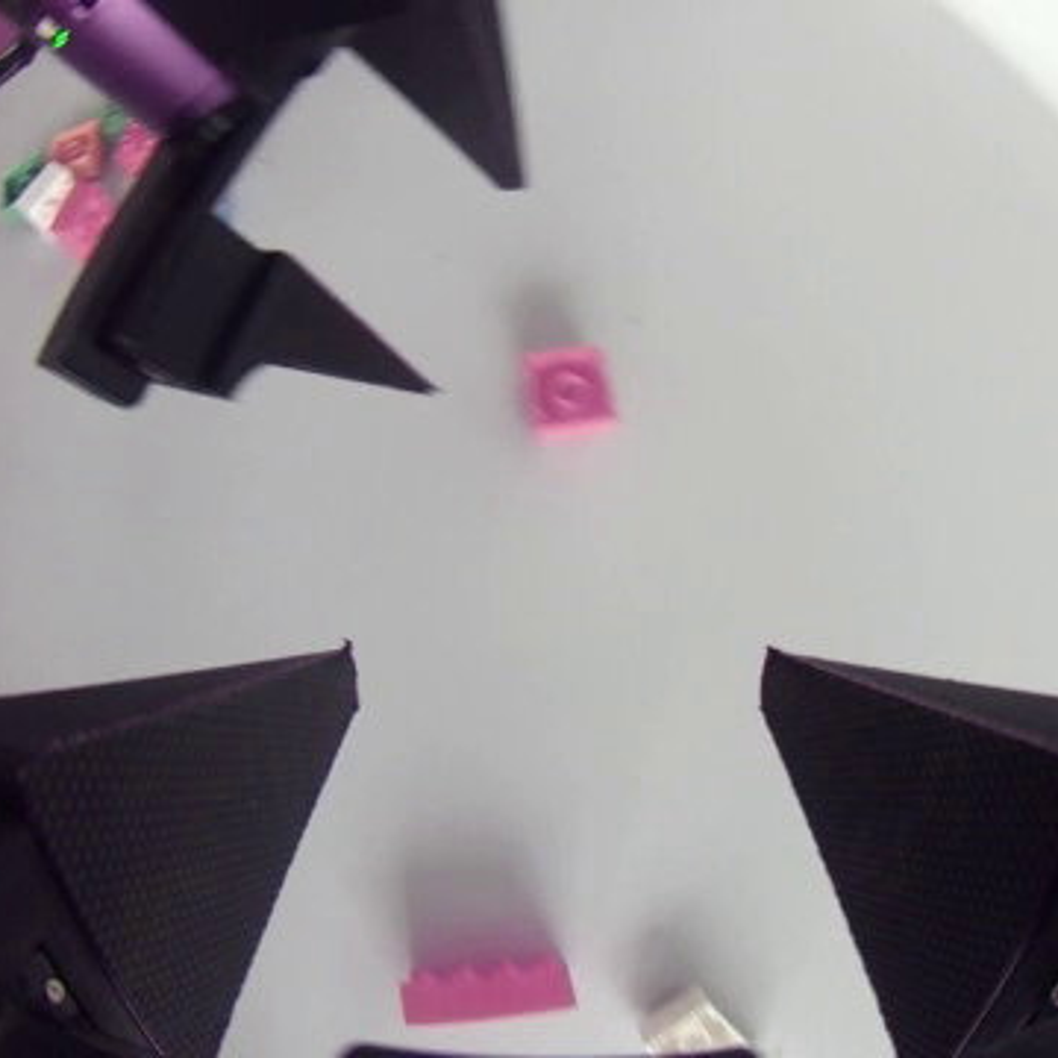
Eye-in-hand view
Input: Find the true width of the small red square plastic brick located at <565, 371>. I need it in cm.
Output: Approx. 3.2 cm.
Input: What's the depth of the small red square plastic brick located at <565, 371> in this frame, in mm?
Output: Approx. 257 mm.
